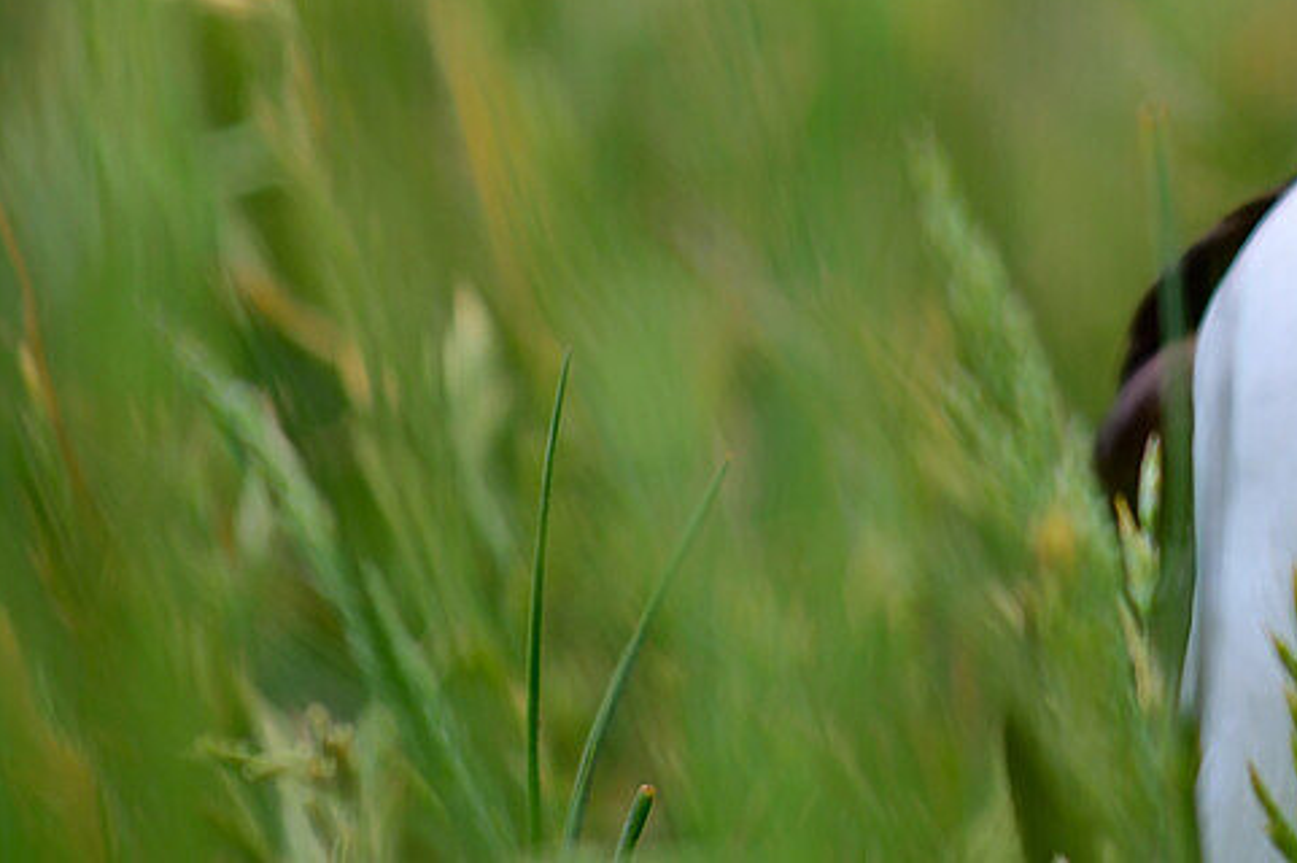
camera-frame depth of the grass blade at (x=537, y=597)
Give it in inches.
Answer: 16.2 inches
